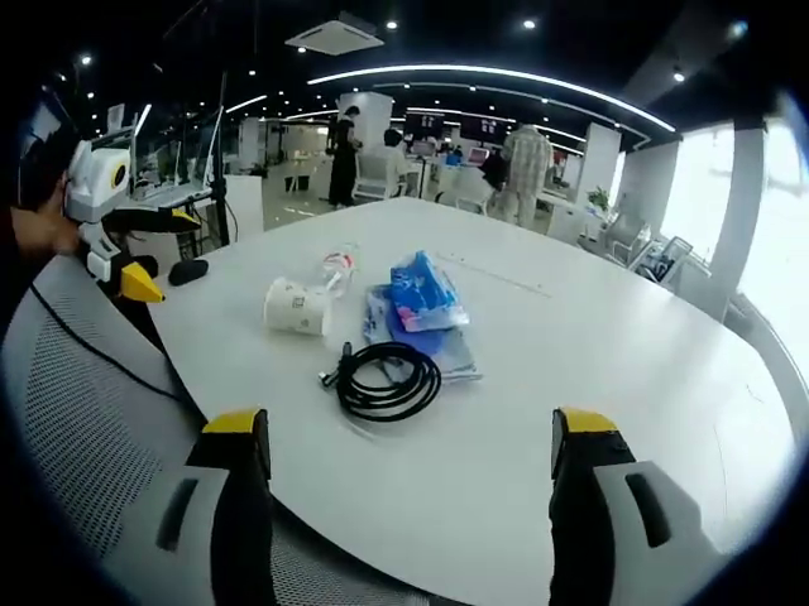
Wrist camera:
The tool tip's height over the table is 12.7 cm.
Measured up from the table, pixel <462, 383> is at 0.0 cm.
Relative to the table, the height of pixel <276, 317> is 3.3 cm.
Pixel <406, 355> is 2.3 cm above the table.
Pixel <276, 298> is 5.5 cm above the table.
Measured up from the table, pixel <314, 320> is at 3.3 cm.
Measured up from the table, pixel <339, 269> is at 4.4 cm.
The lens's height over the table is 23.9 cm.
